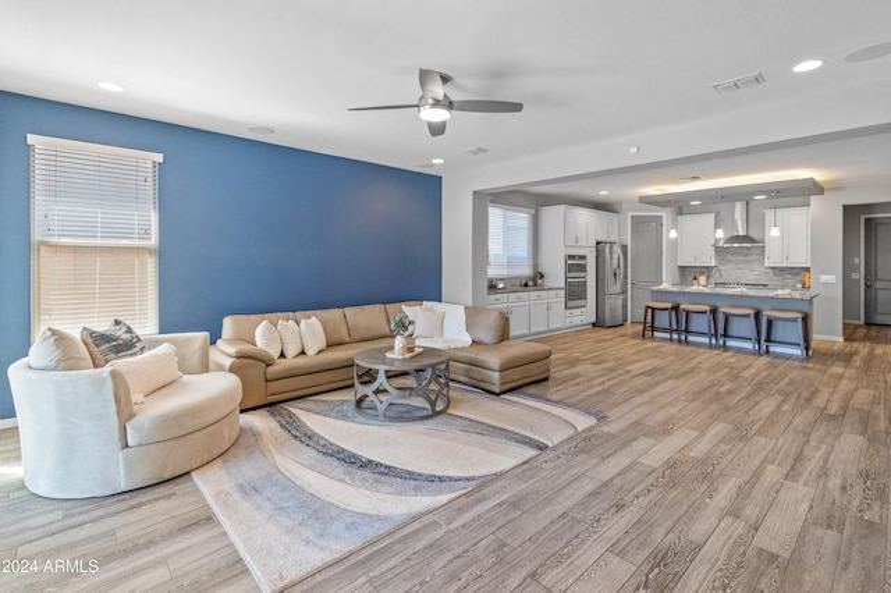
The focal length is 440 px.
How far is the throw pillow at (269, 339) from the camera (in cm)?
435.9
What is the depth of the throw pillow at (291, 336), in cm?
450.8
